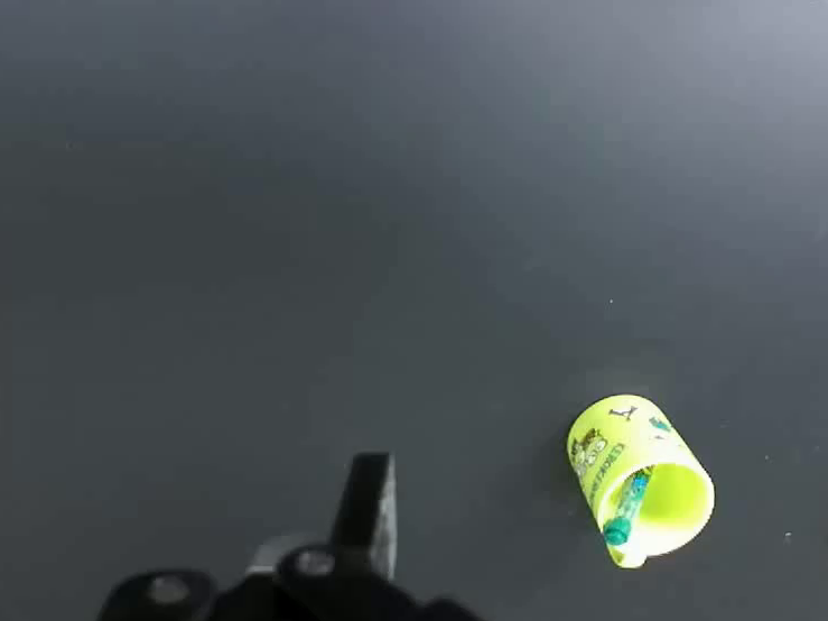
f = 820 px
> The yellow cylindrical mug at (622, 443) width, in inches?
3.1 in
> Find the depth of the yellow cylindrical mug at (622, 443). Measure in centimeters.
59.6 cm
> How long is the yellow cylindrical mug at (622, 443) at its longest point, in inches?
4.9 in
